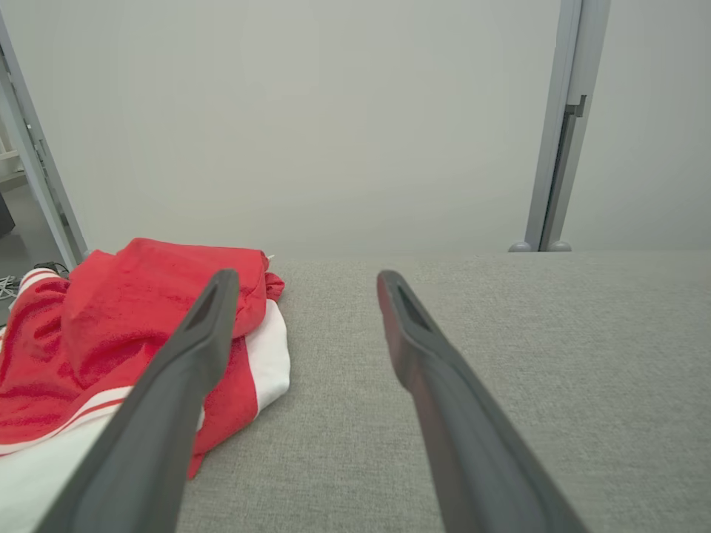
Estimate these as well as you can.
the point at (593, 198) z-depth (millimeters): 684
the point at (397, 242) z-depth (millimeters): 747
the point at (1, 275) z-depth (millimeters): 1227
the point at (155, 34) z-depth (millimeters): 583
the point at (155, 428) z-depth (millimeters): 59
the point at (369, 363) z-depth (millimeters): 280
